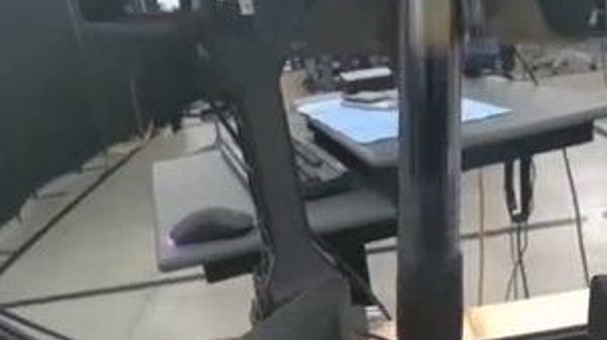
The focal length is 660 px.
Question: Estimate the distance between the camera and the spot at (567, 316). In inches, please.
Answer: around 28.3in

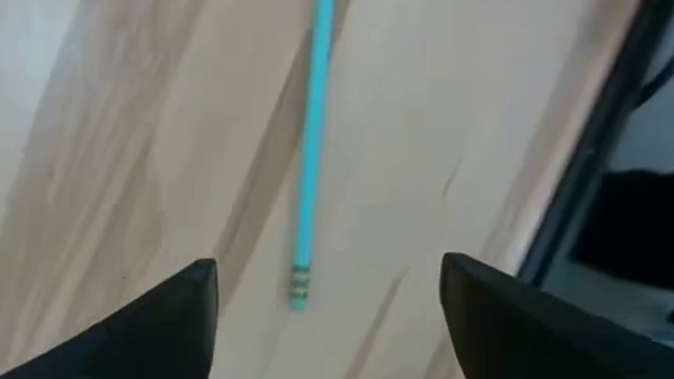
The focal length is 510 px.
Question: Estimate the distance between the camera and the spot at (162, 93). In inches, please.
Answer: around 8.2in

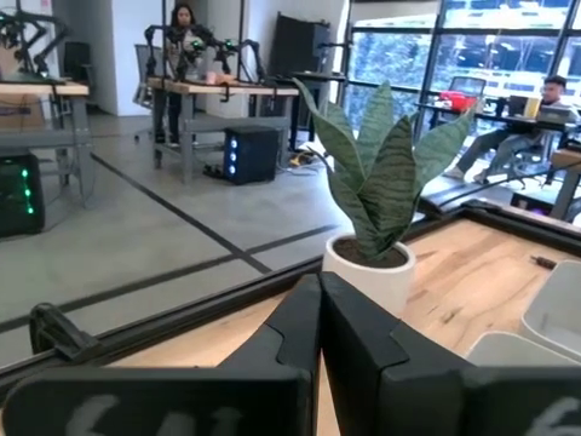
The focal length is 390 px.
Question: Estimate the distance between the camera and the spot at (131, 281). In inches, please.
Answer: around 74.3in

